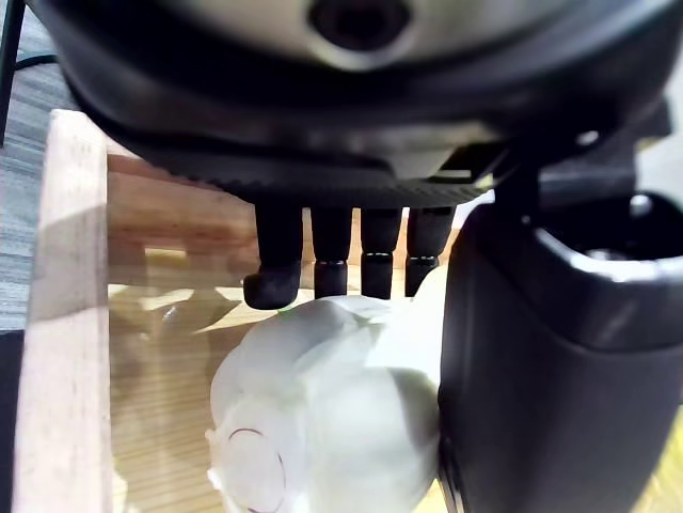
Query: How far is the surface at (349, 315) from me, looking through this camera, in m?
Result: Its depth is about 0.091 meters.
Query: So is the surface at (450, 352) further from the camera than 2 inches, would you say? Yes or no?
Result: Yes.
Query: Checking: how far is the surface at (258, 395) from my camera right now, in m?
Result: Around 0.078 meters.
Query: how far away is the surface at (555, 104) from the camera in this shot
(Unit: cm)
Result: Close to 4.6 centimeters.
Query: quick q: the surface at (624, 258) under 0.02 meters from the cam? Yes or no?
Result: No.
